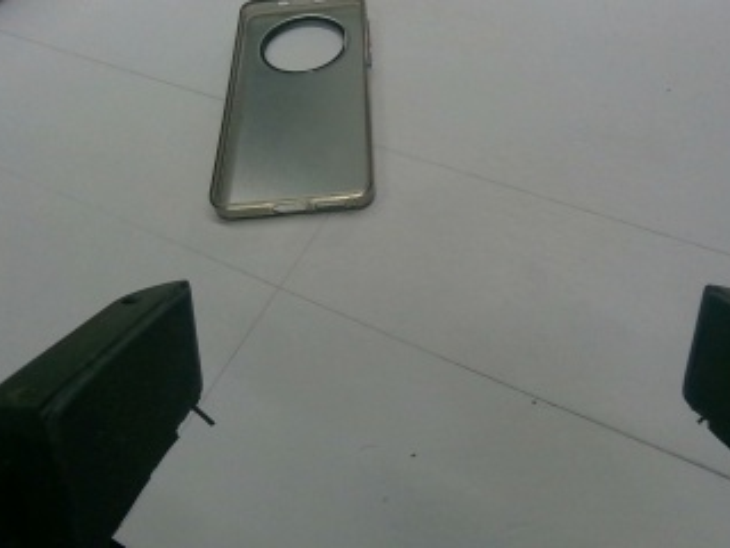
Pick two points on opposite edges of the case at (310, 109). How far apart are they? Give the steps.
Physical size ~ 8.3 cm
Opposite edges: (224, 109), (370, 109)
Apparent size = 370 - 224 = 146 px
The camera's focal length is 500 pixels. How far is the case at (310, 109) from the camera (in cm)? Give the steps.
Depth = focal length * physical size / apparent size = 500 * 8.3 / 146 = 28.4 cm
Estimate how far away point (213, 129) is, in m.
0.277
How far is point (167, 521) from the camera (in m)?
0.176
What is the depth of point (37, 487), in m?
0.056
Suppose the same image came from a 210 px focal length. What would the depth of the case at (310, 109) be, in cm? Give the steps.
Depth = focal length * physical size / apparent size = 210 * 8.3 / 146 = 11.9 cm
